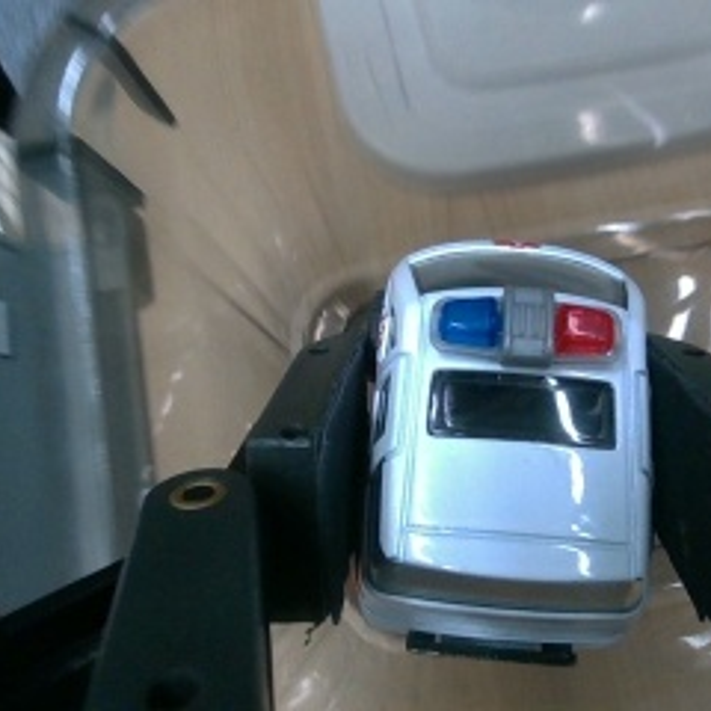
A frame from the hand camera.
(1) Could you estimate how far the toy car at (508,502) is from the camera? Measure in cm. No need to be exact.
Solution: 8
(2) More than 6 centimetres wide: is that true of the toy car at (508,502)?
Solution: No
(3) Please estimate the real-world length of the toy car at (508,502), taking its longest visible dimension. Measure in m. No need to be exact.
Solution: 0.06
